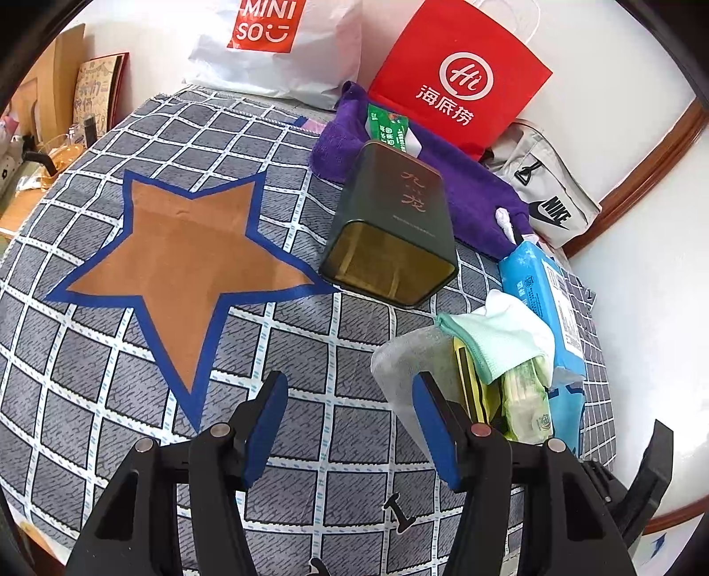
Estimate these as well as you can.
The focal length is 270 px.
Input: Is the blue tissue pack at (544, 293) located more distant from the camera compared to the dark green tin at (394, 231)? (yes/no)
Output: Yes
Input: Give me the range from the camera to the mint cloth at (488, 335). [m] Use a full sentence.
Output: Measured from the camera, the mint cloth at (488, 335) is 0.168 metres away.
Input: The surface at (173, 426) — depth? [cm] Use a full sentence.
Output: Looking through the camera, the surface at (173, 426) is about 10.8 centimetres away.
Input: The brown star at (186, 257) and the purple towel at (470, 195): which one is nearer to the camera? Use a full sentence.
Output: Weighing the brown star at (186, 257) against the purple towel at (470, 195) for camera distance, the nearer is the brown star.
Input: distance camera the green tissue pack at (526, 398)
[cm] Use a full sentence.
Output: From where the picture was taken, the green tissue pack at (526, 398) is about 13.5 centimetres away.
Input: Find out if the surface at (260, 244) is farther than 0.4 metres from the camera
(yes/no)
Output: No
